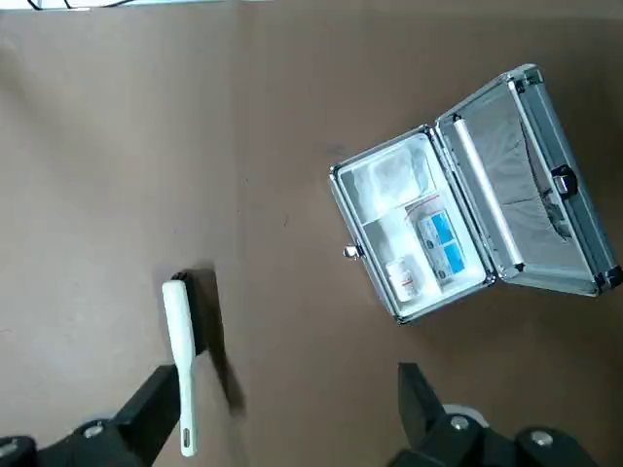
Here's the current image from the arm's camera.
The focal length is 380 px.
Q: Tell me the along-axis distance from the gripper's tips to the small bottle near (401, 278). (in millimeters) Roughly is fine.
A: 393
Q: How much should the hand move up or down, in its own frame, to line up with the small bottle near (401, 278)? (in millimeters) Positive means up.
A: -55
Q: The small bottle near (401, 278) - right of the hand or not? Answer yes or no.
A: yes
